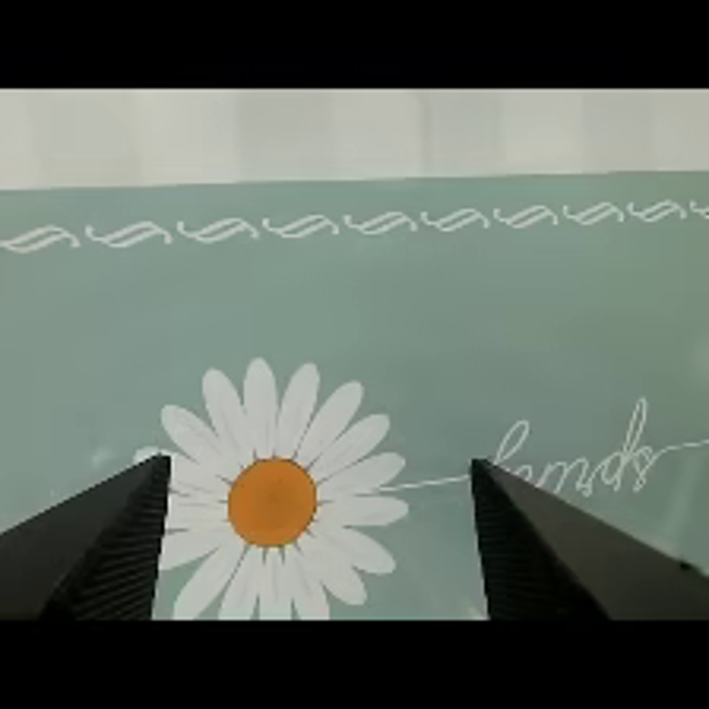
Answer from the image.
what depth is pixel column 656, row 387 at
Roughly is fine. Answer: About 36 cm
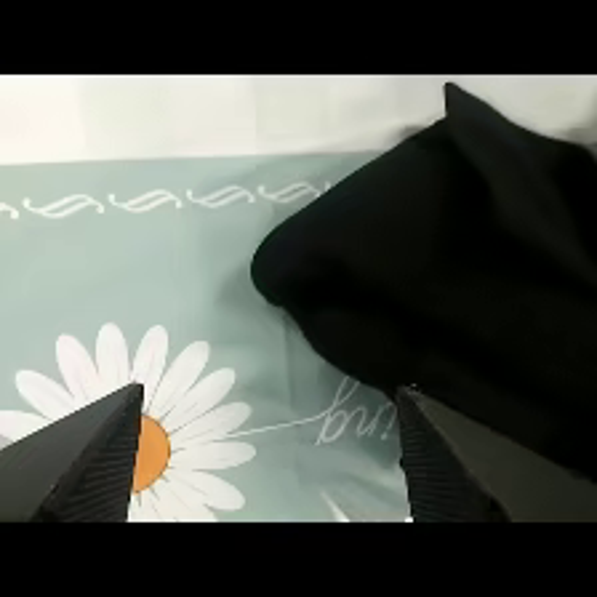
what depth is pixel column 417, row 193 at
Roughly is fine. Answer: About 32 cm
